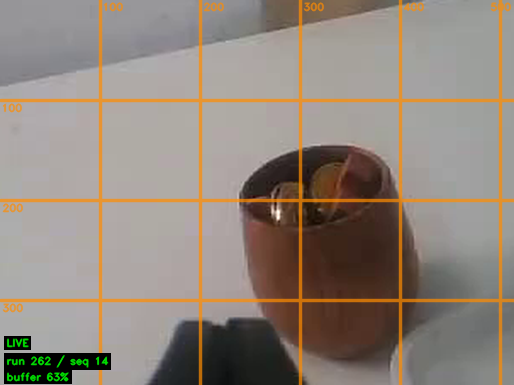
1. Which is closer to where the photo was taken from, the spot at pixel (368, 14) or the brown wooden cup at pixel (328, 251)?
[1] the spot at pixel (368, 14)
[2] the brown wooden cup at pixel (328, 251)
2
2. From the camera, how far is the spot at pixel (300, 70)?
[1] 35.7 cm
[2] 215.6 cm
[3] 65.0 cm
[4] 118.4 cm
3
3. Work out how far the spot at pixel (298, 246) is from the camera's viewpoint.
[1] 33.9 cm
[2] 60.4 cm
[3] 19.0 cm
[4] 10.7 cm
1
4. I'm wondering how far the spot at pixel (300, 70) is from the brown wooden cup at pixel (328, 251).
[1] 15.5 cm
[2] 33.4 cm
2
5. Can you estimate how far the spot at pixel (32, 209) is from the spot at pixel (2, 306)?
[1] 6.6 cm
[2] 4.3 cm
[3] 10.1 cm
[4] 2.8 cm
3
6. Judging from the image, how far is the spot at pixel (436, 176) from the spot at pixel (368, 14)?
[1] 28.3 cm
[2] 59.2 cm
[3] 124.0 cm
1
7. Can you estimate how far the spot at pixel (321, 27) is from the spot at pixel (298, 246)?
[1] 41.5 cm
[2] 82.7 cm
1
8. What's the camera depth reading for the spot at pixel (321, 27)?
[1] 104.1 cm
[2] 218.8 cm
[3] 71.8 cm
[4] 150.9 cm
3
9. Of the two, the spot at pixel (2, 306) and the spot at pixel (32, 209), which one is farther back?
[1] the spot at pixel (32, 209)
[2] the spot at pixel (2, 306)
1
